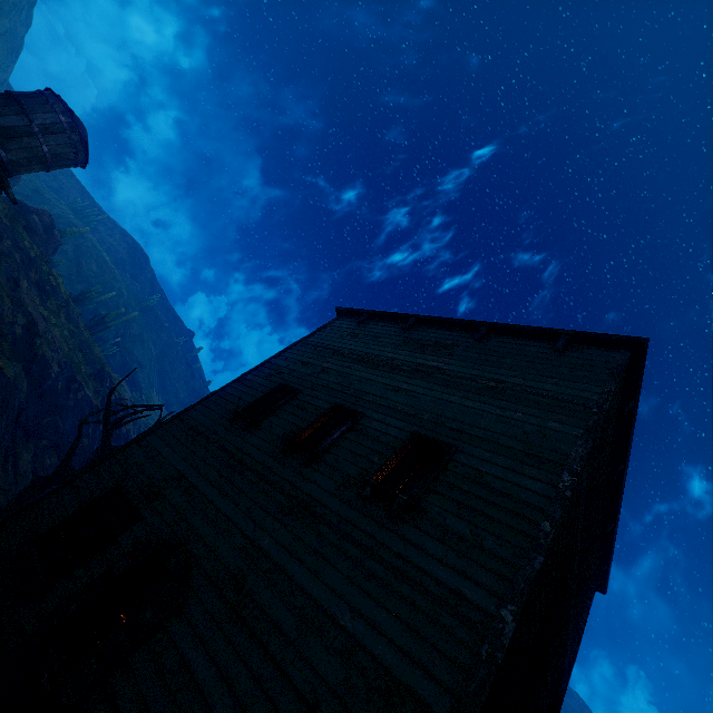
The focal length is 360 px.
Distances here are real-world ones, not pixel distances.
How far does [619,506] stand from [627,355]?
4439mm

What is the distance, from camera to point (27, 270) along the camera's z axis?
24234 millimetres

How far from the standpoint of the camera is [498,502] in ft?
15.5

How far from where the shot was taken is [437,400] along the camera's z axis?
696 cm

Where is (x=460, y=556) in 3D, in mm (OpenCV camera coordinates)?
(1238, 2377, 4238)

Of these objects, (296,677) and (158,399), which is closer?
(296,677)

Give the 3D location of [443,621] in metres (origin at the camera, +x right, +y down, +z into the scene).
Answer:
(0.90, 2.74, 3.69)

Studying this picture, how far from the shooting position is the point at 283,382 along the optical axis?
899 cm

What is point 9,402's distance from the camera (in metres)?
17.2

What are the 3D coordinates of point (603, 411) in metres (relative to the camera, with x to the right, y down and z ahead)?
(3.93, 0.88, 5.68)

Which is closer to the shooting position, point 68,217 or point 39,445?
point 39,445

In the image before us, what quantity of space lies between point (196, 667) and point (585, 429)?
19.4ft

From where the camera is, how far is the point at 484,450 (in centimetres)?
558

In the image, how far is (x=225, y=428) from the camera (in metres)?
7.77

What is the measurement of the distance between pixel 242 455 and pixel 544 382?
5.87 metres

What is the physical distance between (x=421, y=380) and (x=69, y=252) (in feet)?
210

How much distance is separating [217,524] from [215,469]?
1312 millimetres

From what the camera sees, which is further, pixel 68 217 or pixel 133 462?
pixel 68 217

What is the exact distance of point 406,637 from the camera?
11.9 feet

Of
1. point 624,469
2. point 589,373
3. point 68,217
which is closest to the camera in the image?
point 589,373

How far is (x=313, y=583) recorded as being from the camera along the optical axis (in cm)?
435

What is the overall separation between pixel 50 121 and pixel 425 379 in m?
16.0

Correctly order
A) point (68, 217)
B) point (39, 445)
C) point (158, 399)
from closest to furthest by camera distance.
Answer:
point (39, 445)
point (68, 217)
point (158, 399)
